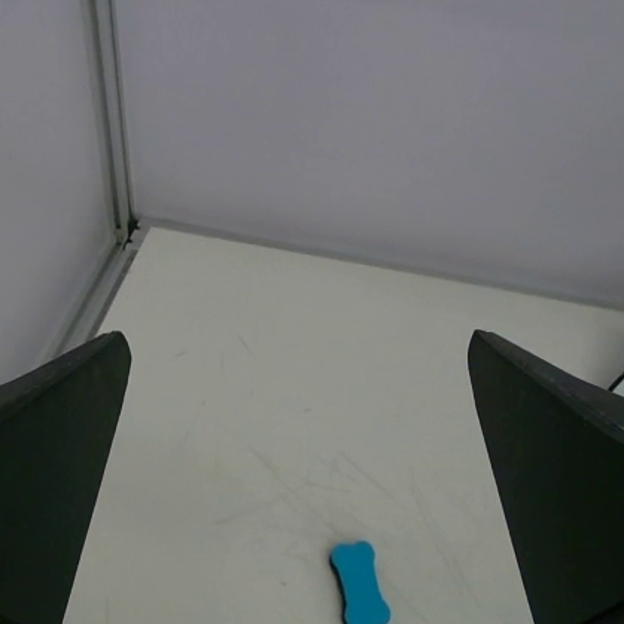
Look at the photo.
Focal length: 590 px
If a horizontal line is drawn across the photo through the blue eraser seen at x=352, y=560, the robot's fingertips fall above it.
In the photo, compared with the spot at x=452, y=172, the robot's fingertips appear lower.
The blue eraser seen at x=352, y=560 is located 44 cm from the end effector's fingertips.
